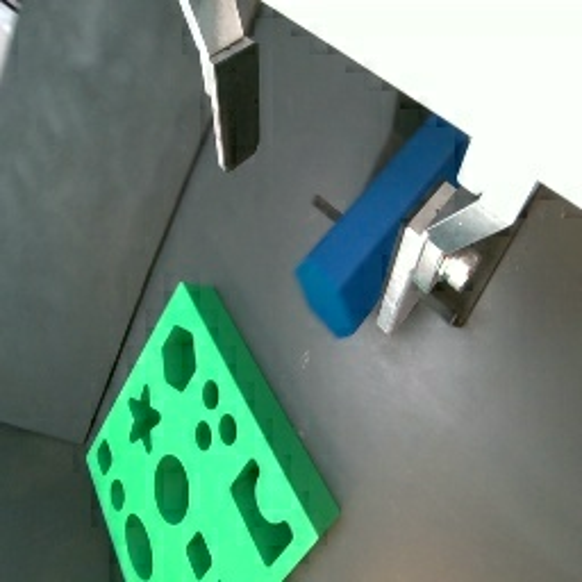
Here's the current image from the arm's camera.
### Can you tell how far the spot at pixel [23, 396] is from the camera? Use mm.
About 487 mm.

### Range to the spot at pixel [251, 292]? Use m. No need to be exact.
It's about 0.39 m away.

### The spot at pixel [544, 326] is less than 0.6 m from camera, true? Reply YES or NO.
YES

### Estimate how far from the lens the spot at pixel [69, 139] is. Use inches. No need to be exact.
Maybe 16 in.

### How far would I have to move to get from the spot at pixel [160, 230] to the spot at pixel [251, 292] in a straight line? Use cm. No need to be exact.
~15 cm

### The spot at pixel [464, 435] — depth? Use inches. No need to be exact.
11 in from the camera.

